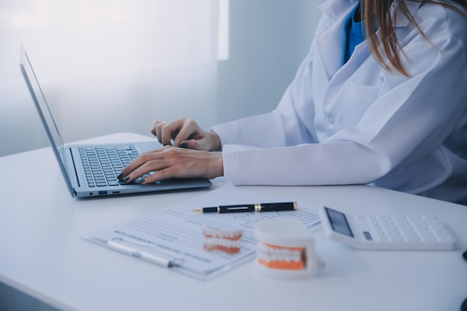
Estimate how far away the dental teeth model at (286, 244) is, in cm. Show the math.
Opposite edges: (256, 259), (318, 259)
Real span across the line of sight ≈ 7.7 cm
Span in pixels = 318 - 256 = 62 px
Focal length ≈ 620 px
Depth = focal length * real span / span in pixels = 620 * 7.7 / 62 = 77.0 cm
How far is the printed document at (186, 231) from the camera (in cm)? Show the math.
Opposite edges: (84, 238), (319, 219)
Real span across the line of sight ≈ 33.8 cm
Span in pixels = sqrt((319 - 84)^2 + (238 - 219)^2) = 236 px
Depth = focal length * real span / span in pixels = 620 * 33.8 / 236 = 88.8 cm
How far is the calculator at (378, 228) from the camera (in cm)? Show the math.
Opposite edges: (322, 226), (454, 237)
Real span across the line of sight ≈ 18.6 cm
Span in pixels = sqrt((454 - 322)^2 + (237 - 226)^2) = 132 px
Depth = focal length * real span / span in pixels = 620 * 18.6 / 132 = 87.4 cm
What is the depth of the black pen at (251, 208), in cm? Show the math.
Opposite edges: (192, 210), (297, 206)
Real span across the line of sight ≈ 16.6 cm
Span in pixels = sqrt((297 - 192)^2 + (210 - 206)^2) = 105 px
Depth = focal length * real span / span in pixels = 620 * 16.6 / 105 = 98.0 cm
